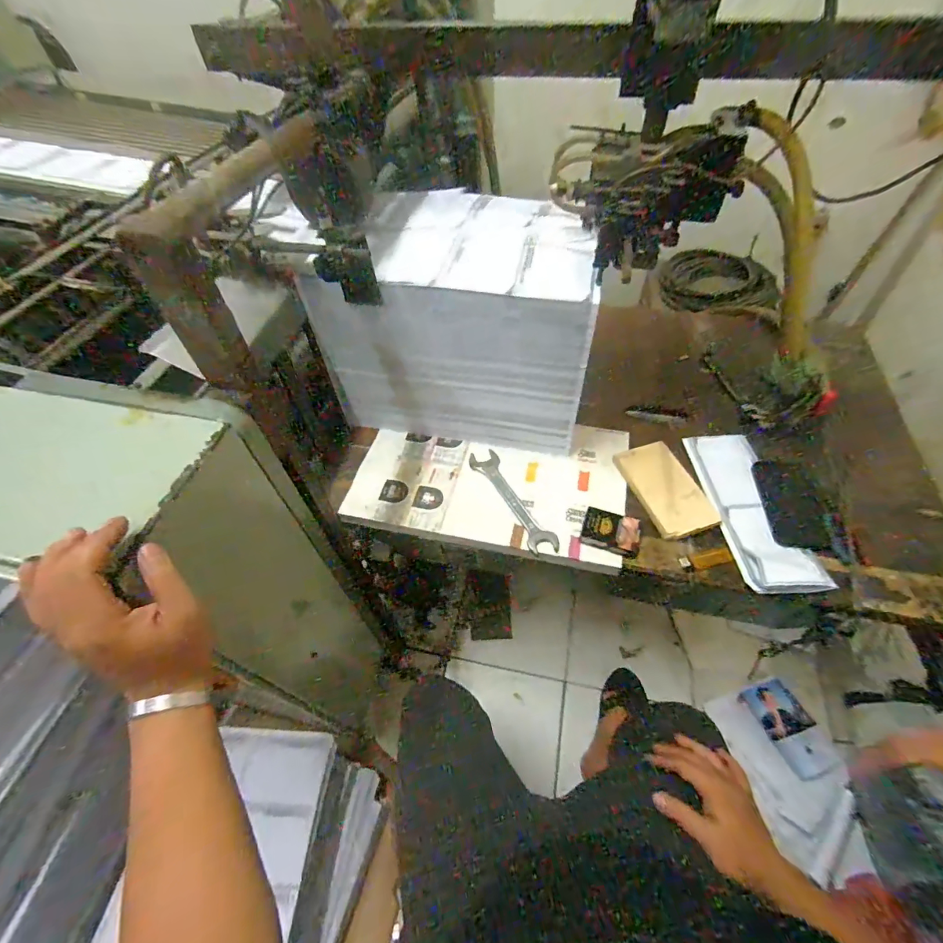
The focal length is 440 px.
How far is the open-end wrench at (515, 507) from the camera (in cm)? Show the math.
Opposite edges: (487, 457), (557, 553)
Actual size across the view: about 21.2 cm
Apparent size = sqrt((557 - 487)^2 + (553 - 457)^2) = 119 px
Depth = focal length * actual size / apparent size = 440 * 21.2 / 119 = 78.4 cm
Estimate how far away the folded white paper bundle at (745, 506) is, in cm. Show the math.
Opposite edges: (700, 436), (797, 593)
Actual size across the view: about 31.2 cm
Apparent size = sqrt((797 - 700)^2 + (593 - 436)^2) = 185 px
Depth = focal length * actual size / apparent size = 440 * 31.2 / 185 = 74.2 cm
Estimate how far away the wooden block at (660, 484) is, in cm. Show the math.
Opposite edges: (638, 447), (696, 533)
Actual size across the view: about 18.4 cm
Apparent size = sqrt((696 - 638)^2 + (533 - 447)^2) = 104 px
Depth = focal length * actual size / apparent size = 440 * 18.4 / 104 = 77.8 cm
